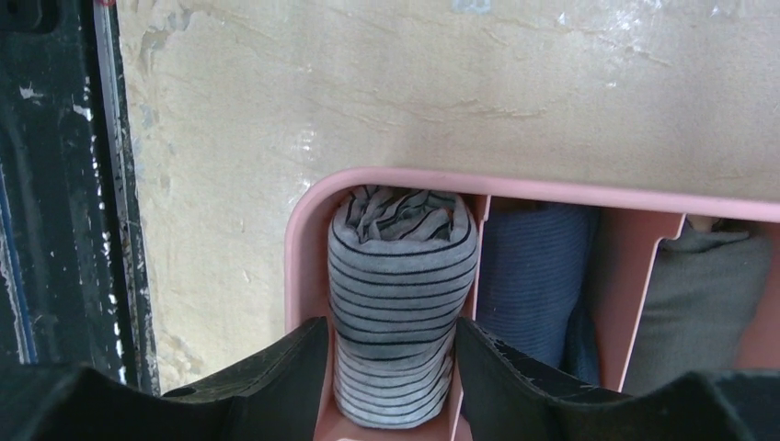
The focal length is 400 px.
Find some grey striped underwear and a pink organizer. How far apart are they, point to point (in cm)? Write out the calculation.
Grey striped underwear: pixel (402, 233), depth ≈ 13.1 cm
Pink organizer: pixel (629, 250), depth ≈ 15.0 cm
Offset in the image plane ≈ 8.7 cm
Depth offset = 15.0 - 13.1 = 1.9 cm
Straight-line distance = sqrt(offset in the image plane^2 + depth offset^2) = sqrt(8.7^2 + 1.9^2) = 8.9 cm
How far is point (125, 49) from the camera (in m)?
0.207
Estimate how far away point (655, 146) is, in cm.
19.0
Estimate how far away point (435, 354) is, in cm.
14.3
